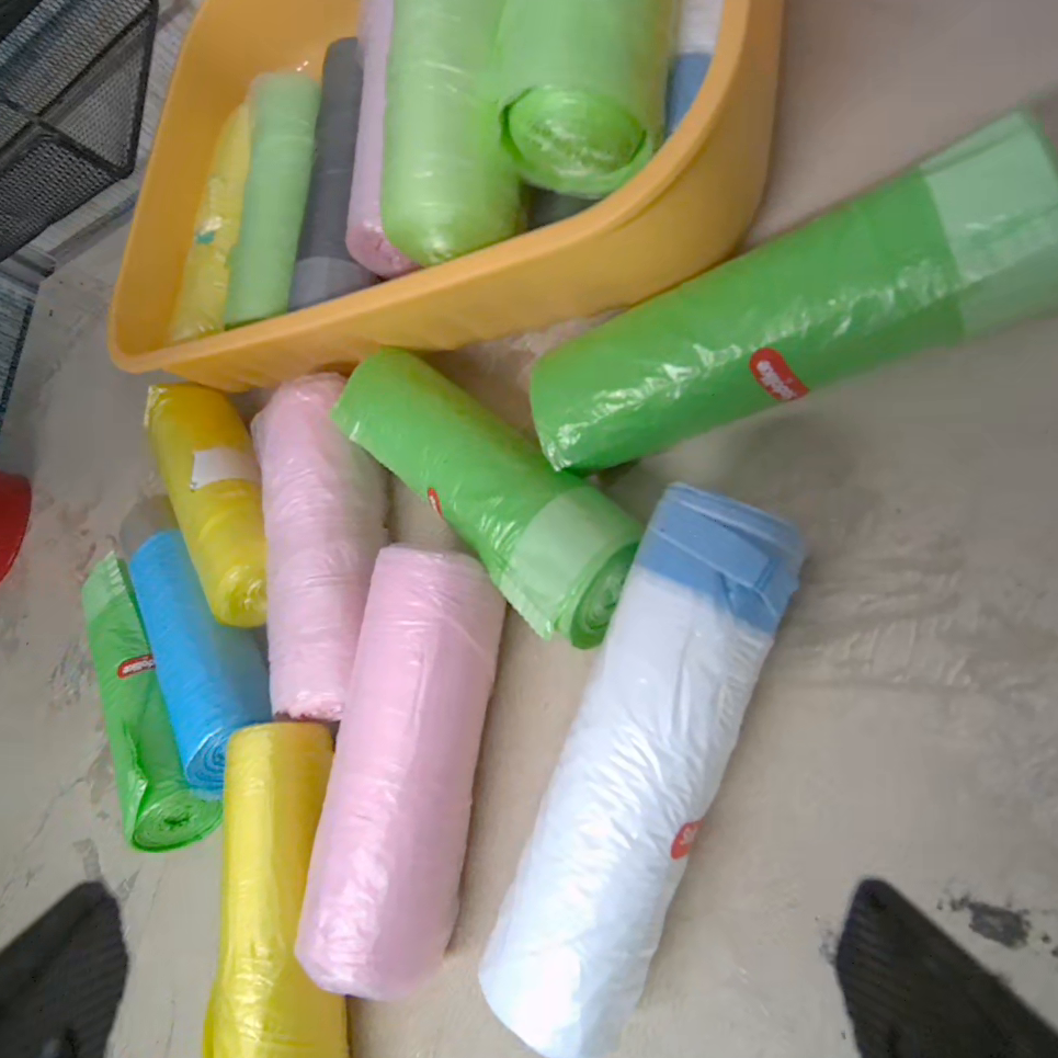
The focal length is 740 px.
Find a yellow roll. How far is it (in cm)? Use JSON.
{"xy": [274, 1024], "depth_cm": 26.0}
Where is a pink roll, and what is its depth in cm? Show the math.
Location: (391, 837)
Endpoints: (334, 762), (471, 786)
Apparent span = sqrt((471 - 334)**2 + (786 - 762)**2) = 139 px
Actual span ~ 4.8 cm
Depth = focal length * actual span / apparent span = 740 * 4.8 / 139 = 25.6 cm
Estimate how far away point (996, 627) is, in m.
0.194
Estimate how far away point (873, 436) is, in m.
0.225
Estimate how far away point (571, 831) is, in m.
0.205
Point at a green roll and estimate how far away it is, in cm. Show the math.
Location: (946, 257)
Endpoints: (767, 242), (838, 379)
Apparent span = sqrt((838 - 767)**2 + (379 - 242)**2) = 154 px
Actual span ~ 4.2 cm
Depth = focal length * actual span / apparent span = 740 * 4.2 / 154 = 20.2 cm
